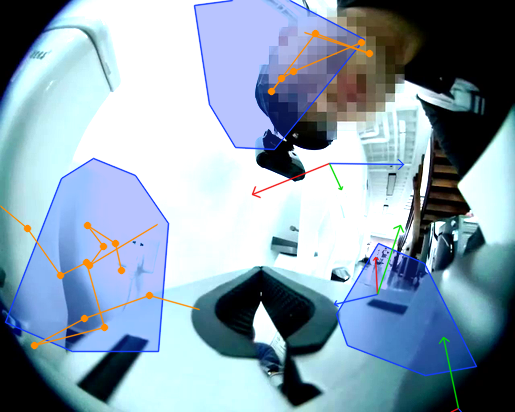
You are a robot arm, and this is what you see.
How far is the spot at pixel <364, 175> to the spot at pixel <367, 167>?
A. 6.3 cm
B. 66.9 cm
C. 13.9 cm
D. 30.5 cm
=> B
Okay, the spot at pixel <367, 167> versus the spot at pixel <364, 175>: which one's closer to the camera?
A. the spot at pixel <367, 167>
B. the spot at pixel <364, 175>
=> B
